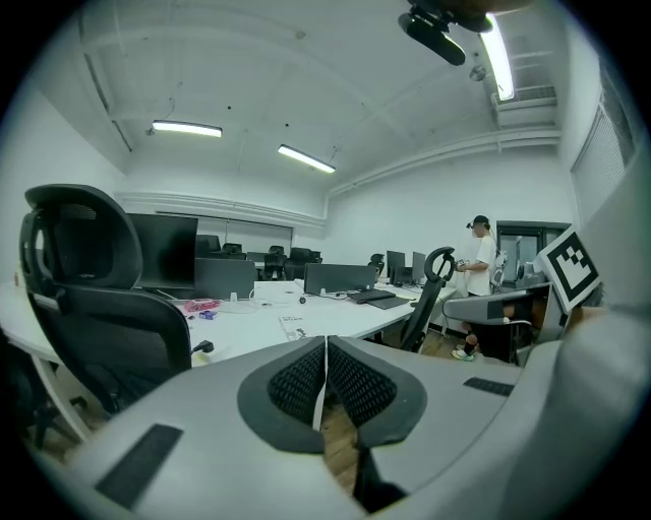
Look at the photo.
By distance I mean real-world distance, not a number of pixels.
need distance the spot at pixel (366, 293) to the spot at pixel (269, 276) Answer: roughly 263 centimetres
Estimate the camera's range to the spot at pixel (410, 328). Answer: roughly 62 centimetres
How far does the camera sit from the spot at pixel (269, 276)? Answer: roughly 330 centimetres
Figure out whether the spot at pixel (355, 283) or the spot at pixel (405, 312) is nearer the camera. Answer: the spot at pixel (405, 312)
